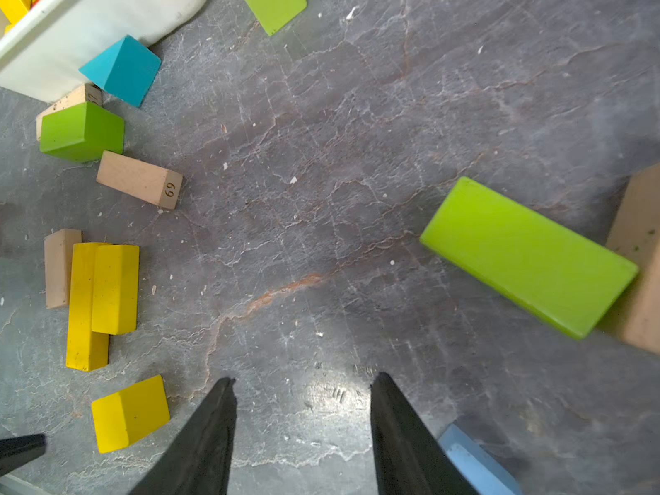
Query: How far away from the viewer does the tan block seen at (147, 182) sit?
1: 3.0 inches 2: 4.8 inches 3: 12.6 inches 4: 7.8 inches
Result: 4
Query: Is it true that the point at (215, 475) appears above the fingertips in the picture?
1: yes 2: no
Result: 2
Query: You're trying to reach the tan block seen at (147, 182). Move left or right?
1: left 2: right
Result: 1
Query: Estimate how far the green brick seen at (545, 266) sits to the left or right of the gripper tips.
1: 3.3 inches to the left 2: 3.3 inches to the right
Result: 2
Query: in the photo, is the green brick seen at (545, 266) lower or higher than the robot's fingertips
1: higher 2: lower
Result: 1
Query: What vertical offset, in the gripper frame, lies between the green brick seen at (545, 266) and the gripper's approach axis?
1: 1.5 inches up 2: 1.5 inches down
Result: 1
